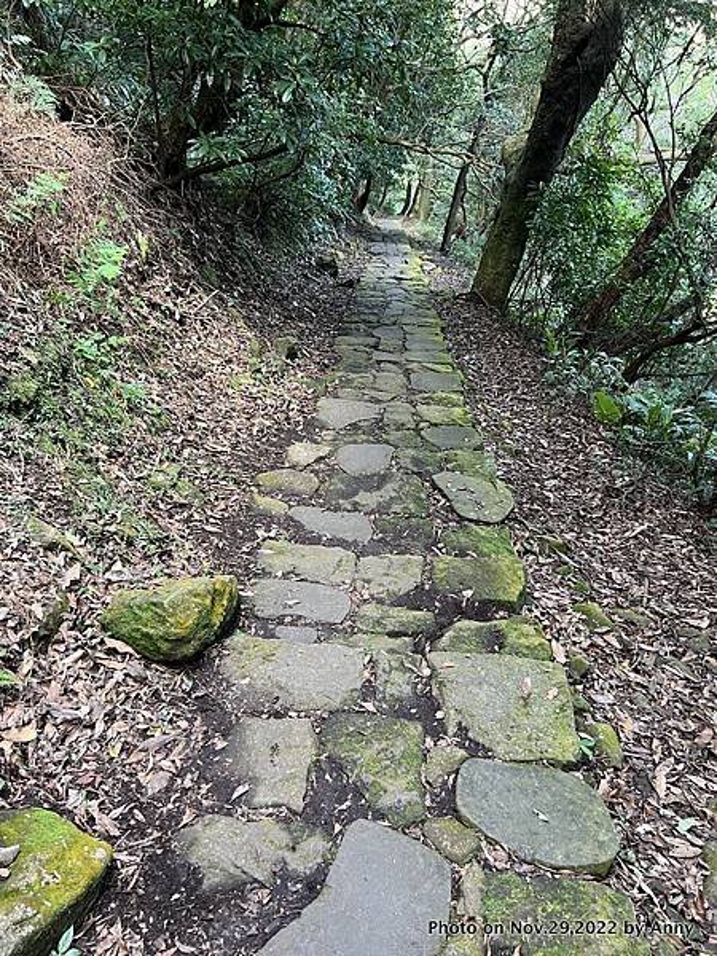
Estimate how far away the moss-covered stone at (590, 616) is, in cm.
280.1
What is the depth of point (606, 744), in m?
2.12
